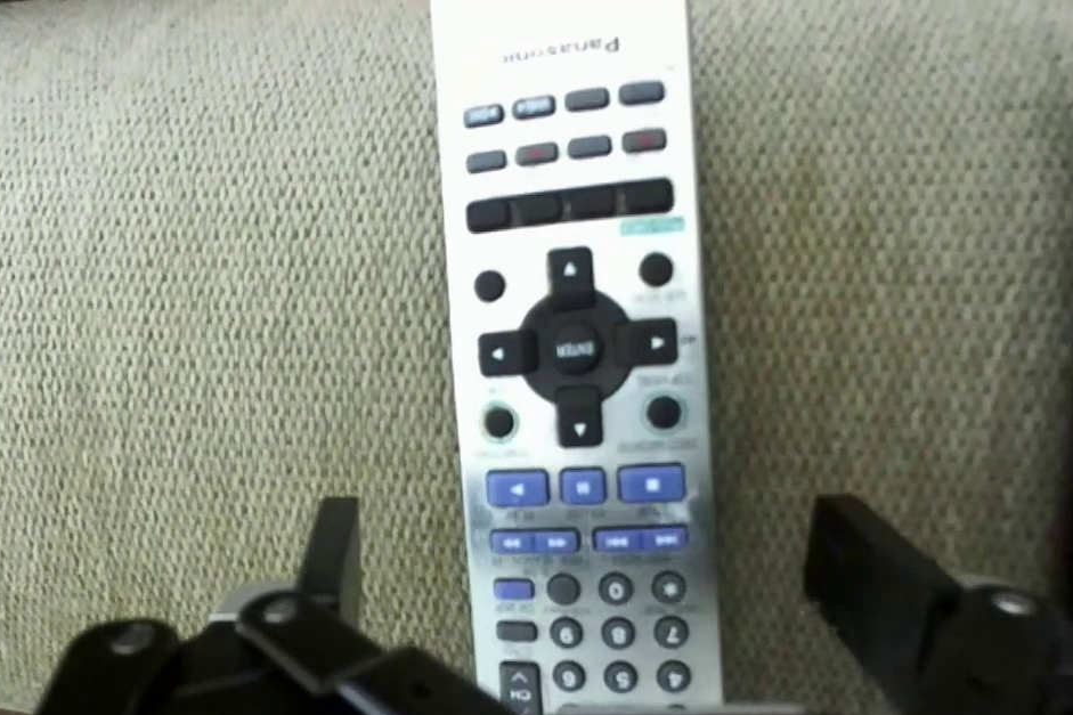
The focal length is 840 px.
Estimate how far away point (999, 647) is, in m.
0.10
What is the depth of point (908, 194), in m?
0.18
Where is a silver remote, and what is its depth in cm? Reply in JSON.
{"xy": [565, 100], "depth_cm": 17.5}
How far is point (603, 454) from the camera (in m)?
0.17
